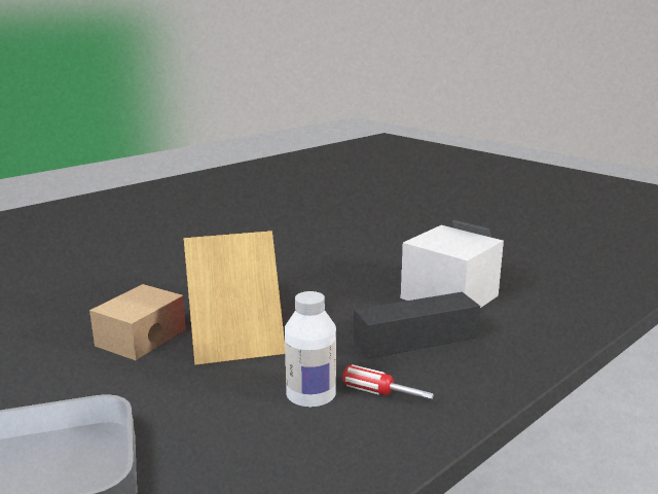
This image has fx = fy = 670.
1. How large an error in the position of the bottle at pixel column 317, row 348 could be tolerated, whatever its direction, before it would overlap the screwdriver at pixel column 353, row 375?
9 millimeters
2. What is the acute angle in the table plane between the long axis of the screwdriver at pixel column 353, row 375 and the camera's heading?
64°
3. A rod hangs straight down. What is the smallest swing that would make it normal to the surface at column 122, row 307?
0°
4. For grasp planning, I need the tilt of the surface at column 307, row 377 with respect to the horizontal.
90°
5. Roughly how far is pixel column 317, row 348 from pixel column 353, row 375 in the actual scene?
69 millimeters
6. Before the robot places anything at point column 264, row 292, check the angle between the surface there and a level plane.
59°
